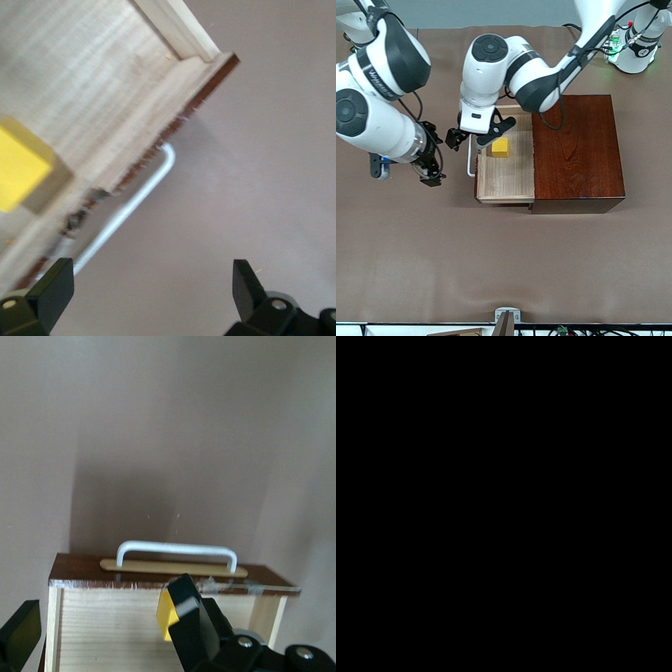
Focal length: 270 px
Q1. Left or right of the claw is the white handle at column 175, row 546?
A1. right

Q2. How much farther forward along the gripper's pointing direction is the white handle at column 175, row 546 than the fingertips? Answer in m. Digits only.
A2. 0.191

Q3. Quick one: fingertip distance to the drawer at column 116, row 623? Answer in m. Digits only.
A3. 0.265

Q4. Check the distance from my fingertips to the yellow block at column 165, row 616. Answer in m. Digits only.
A4. 0.173

